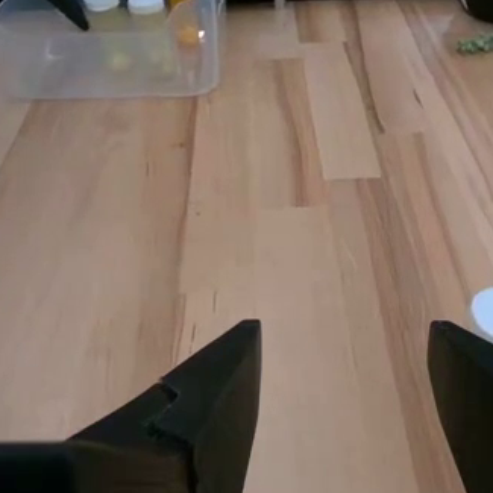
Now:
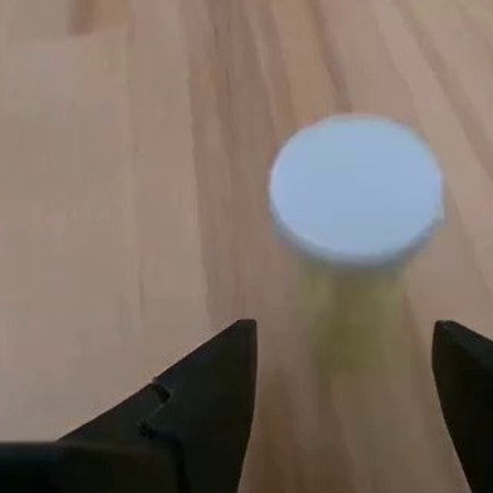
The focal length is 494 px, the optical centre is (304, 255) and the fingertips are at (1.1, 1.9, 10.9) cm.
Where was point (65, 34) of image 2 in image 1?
[290, 205]
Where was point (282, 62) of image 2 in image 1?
[421, 241]
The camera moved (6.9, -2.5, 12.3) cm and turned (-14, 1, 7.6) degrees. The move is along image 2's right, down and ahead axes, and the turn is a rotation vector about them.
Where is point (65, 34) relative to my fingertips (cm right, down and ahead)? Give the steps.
In image 1: (290, 205)
Lens distortion: small
Corrected for the turn = (290, 205) rotated by (14, -1, -7.6) degrees = (265, 81)
Parallax in x = 265 - 65 = 200 px
Pixels from centre = 265 - 304 = -39 px
Depth = (focal length * move right - pixels from centre * move ahead) / parallax = (494 * 6.9 - (-39) * 12.3) / 200 = (3408.6 - (-479.7)) / 200 = 3888.3 / 200 = 19.4 cm
Right of the camera: about -9.5 cm
Down from the camera: about -8.8 cm
From the fingertips = (right, down, depth) - fingertips = (-9.5, -8.8, 19.4) - (1.1, 1.9, 10.9) = (-10.6, -10.7, 8.5) cm
Is that point where the fingertips would close? no
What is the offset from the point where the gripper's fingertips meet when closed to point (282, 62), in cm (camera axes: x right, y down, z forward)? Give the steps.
In image 1: (421, 241)
Lens distortion: small
Corrected for the turn = (421, 241) rotated by (14, -1, -7.6) degrees = (405, 102)
Parallax in x = 405 - 282 = 123 px
Pixels from centre = 405 - 304 = 101 px
Depth = (focal length * move right - pixels from centre * move ahead) / parallax = (494 * 6.9 - 101 * 12.3) / 123 = (3408.6 - 1242.3) / 123 = 2166.3 / 123 = 17.6 cm
Right of the camera = (x - centre x) * depth / focal length = (282 - 304) * 17.6 / 494 = -0.8 cm
Down from the camera = (y - centre y) * depth / focal length = (62 - 255) * 17.6 / 494 = -6.9 cm
From the fingertips = (right, down, depth) - fingertips = (-0.8, -6.9, 17.6) - (1.1, 1.9, 10.9) = (-1.9, -8.8, 6.7) cm
Is that point where the fingertips would close? no
